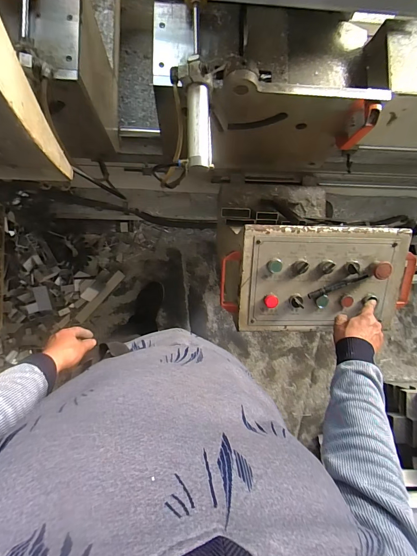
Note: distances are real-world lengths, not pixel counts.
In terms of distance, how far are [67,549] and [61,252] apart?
1.175 m

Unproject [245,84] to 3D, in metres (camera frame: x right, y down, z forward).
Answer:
(0.065, -0.336, 0.543)

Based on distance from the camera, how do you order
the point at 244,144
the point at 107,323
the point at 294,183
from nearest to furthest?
the point at 244,144 < the point at 294,183 < the point at 107,323

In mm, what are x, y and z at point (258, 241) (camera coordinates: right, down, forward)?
(100, -74, 619)

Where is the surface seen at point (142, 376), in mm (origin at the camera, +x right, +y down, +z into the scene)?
(-64, 95, 302)

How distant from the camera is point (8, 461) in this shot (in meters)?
0.203

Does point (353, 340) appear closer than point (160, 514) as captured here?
No

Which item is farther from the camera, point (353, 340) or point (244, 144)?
point (244, 144)

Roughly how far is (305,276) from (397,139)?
465mm

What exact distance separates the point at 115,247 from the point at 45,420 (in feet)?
3.743

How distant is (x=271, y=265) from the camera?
62.5 cm

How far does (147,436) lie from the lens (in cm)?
22.4

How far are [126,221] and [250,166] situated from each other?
58.5 centimetres

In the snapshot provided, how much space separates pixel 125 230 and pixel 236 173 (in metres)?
0.555

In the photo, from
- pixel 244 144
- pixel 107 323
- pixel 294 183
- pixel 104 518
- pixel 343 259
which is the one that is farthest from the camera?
pixel 107 323

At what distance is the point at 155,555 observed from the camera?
0.147m

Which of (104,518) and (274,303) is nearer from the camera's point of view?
(104,518)

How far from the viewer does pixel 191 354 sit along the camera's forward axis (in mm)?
385

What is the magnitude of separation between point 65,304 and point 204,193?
714 mm

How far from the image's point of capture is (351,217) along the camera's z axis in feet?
4.176

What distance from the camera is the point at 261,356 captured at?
1.390 meters

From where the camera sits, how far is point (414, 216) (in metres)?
1.285

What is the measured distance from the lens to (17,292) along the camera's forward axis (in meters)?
1.214
